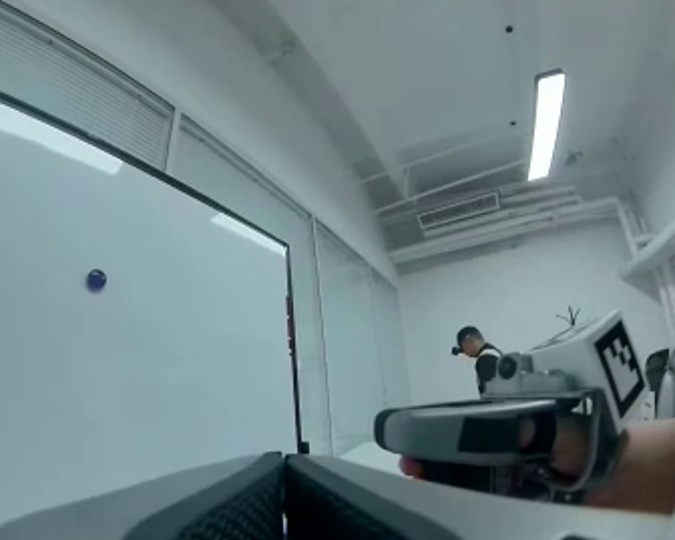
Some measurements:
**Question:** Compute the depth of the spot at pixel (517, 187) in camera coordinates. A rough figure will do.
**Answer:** Around 3.6 metres.

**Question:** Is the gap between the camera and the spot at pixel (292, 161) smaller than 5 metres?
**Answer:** Yes.

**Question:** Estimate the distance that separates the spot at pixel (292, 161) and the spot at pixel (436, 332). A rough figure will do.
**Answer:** Around 3.0 metres.

